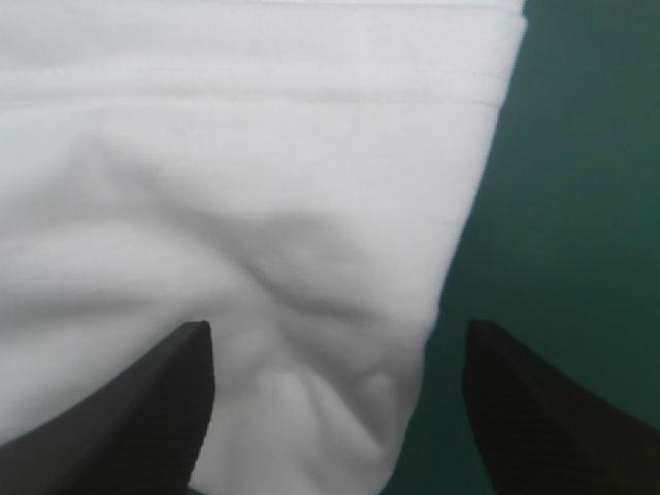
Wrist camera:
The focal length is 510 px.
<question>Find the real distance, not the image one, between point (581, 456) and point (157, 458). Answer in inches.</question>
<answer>around 2.7in</answer>
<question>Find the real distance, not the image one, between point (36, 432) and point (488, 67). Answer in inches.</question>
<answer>around 5.2in</answer>
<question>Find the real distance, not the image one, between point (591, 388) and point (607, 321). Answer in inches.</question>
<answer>around 0.9in</answer>
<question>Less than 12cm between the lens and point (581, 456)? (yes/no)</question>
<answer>yes</answer>
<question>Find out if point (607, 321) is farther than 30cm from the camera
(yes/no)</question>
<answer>no</answer>
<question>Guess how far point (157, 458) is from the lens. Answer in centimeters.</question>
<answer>around 9.0cm</answer>
